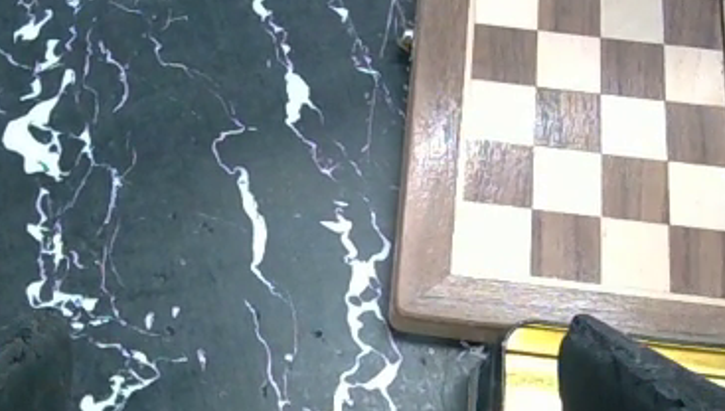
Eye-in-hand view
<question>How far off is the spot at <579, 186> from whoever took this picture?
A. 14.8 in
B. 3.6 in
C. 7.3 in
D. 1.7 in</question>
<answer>A.</answer>
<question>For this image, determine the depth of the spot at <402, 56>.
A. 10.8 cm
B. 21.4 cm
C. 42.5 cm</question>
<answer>C.</answer>
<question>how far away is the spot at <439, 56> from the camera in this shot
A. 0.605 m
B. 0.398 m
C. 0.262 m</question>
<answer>B.</answer>
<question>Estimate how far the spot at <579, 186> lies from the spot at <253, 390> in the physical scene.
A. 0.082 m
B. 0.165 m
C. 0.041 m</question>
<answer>B.</answer>
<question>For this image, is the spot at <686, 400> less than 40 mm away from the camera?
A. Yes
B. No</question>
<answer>B.</answer>
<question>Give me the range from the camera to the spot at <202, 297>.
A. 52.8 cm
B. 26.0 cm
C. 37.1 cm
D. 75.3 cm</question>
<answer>C.</answer>
